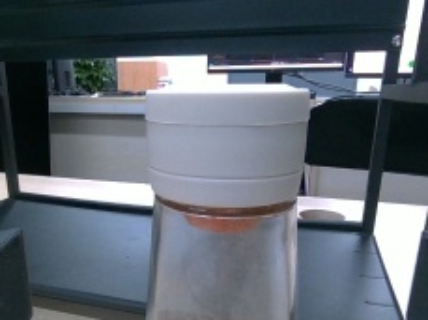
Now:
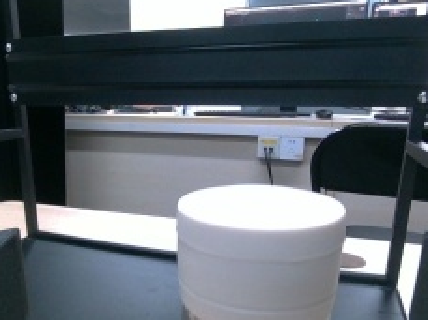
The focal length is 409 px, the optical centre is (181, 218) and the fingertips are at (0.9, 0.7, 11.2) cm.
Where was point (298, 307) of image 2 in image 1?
[265, 176]
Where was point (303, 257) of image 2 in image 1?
[270, 123]
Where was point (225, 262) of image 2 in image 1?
[192, 131]
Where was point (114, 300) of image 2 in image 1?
[95, 246]
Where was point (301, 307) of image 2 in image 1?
[269, 177]
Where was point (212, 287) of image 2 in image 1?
[180, 160]
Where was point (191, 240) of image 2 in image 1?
[159, 114]
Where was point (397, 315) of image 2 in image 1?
[372, 254]
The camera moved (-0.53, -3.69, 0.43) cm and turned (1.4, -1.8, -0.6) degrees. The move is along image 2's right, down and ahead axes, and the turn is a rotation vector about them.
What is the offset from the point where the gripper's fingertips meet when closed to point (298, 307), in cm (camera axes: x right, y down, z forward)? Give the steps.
Same point in image 1: (265, 176)
Lens distortion: small
Without the rotation = (265, 176) rotated by (-1.4, 1.8, 0.6) degrees = (279, 187)
Disparity in y = 187 − 307 = -120 px
Pixels from centre = 187 − 218 = -31 px
Depth = (focal length × move down − pixels from centre × move ahead) / disparity = (409 × (-3.69) − (-31) × 0.43) / (-120) = (-1509.21 − (-13.33)) / (-120) = -1495.88 / (-120) = 12.5 cm
Right of the camera = (x − centre x) × depth / focal length = (298 − 181) × 12.5 / 409 = 3.6 cm
Down from the camera = (y − centre y) × depth / focal length = (307 − 218) × 12.5 / 409 = 2.7 cm
Offset = (right, down, depth) − fingertips = (3.6, 2.7, 12.5) − (0.9, 0.7, 11.2) = (2.7, 2.0, 1.3) cm
Is that point where the fingertips would close? no
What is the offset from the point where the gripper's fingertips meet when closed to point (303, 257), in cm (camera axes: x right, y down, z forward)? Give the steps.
Same point in image 1: (270, 123)
Lens distortion: small
Without the rotation = (270, 123) rotated by (-1.4, 1.8, 0.6) degrees = (284, 134)
Disparity in y = 134 − 257 = -123 px
Pixels from centre = 134 − 218 = -84 px
Depth = (focal length × move down − pixels from centre × move ahead) / disparity = (409 × (-3.69) − (-84) × 0.43) / (-123) = (-1509.21 − (-36.12)) / (-123) = -1473.09 / (-123) = 12.0 cm
Right of the camera = (x − centre x) × depth / focal length = (303 − 181) × 12.0 / 409 = 3.6 cm
Down from the camera = (y − centre y) × depth / focal length = (257 − 218) × 12.0 / 409 = 1.1 cm
Offset = (right, down, depth) − fingertips = (3.6, 1.1, 12.0) − (0.9, 0.7, 11.2) = (2.7, 0.4, 0.8) cm
Is that point where the fingertips would close? maybe
